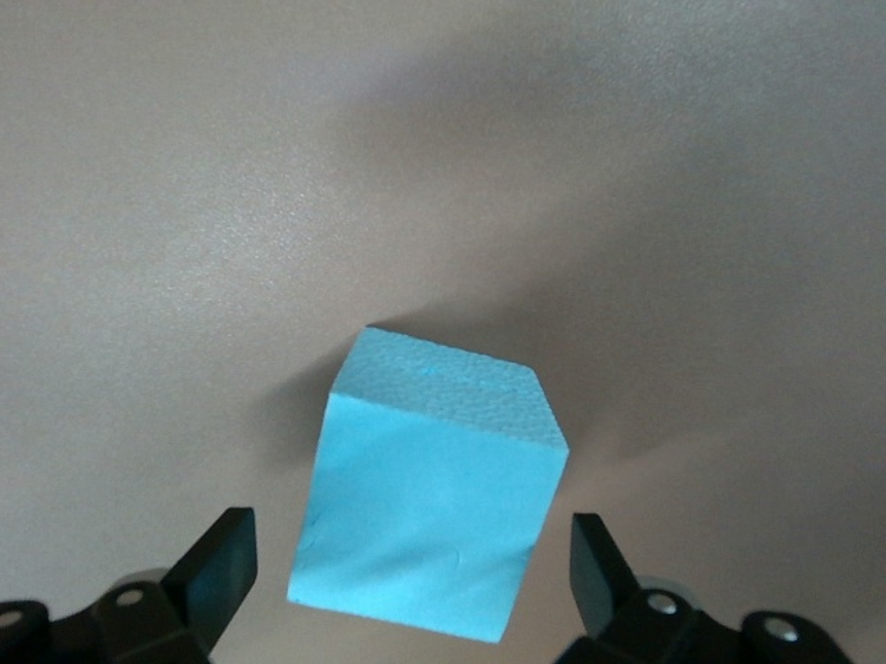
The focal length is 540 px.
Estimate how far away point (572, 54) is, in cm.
15.6
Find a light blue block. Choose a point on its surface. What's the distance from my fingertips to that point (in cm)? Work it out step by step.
Where the fingertips would meet: pixel (413, 540), depth ≈ 16.4 cm
Light blue block: pixel (440, 455), depth ≈ 12.8 cm
Forward = object depth − fingertip depth = 12.8 − 16.4 = -3.6 cm
Right of the fingertips ≈ 0.9 cm
Down from the fingertips ≈ -3.4 cm
Total distance = √(forward² + right² + down²) = √((-3.6)² + 0.9² + (-3.4)²) = 5.0 cm
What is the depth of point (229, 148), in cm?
16.1
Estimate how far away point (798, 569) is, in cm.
21.0
